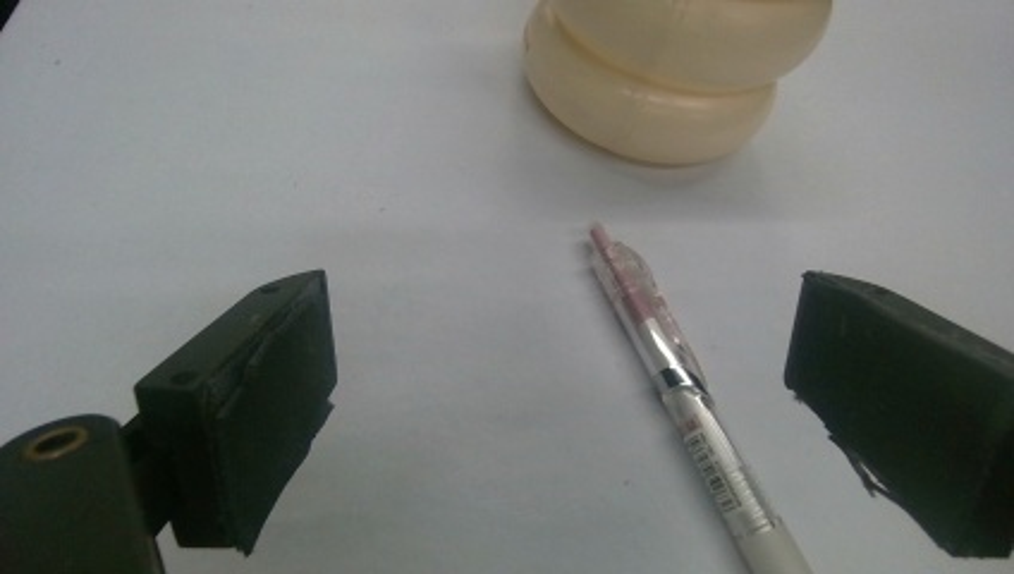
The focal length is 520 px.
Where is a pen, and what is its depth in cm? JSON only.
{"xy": [768, 551], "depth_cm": 11.4}
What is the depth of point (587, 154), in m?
0.199
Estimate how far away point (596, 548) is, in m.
0.118
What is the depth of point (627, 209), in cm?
18.5
